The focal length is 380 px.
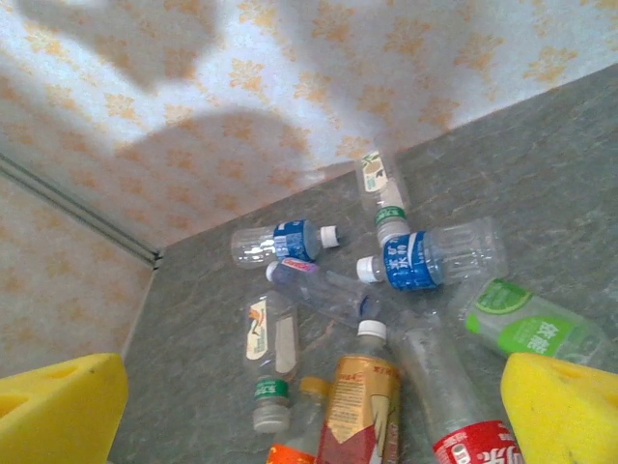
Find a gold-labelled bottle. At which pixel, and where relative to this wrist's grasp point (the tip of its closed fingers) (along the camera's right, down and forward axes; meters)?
(363, 406), offset (0.045, 0.125, 0.246)

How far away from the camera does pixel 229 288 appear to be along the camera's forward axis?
0.65 meters

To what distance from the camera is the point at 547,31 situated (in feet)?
1.49

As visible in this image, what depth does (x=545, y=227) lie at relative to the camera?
403mm

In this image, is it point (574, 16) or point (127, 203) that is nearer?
point (574, 16)

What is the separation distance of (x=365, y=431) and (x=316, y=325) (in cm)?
18.3

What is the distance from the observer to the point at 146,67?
53.9 centimetres

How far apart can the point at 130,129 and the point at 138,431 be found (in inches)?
18.98

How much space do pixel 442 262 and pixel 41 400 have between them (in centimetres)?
36.7

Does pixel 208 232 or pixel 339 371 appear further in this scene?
pixel 208 232

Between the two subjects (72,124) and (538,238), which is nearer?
(538,238)

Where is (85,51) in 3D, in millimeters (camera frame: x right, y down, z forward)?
(-322, -250, 529)

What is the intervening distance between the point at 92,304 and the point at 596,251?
0.85 metres

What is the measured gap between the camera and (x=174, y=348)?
0.64 metres

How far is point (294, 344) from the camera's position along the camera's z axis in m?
0.48

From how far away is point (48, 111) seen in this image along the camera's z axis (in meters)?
0.62

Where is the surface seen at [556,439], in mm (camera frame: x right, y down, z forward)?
(49, 42, 75)

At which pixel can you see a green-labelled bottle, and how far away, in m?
[526,329], 0.305 m

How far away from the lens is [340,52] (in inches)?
19.59

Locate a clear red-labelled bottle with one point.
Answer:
[458,415]
